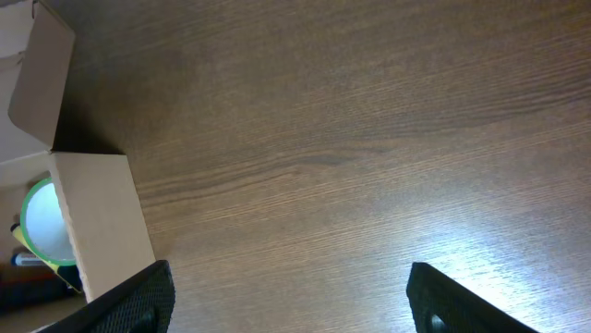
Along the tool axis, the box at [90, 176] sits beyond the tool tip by 175 mm.
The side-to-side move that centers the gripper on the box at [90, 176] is 189 mm to the left.
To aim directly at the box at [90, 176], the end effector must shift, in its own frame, down.
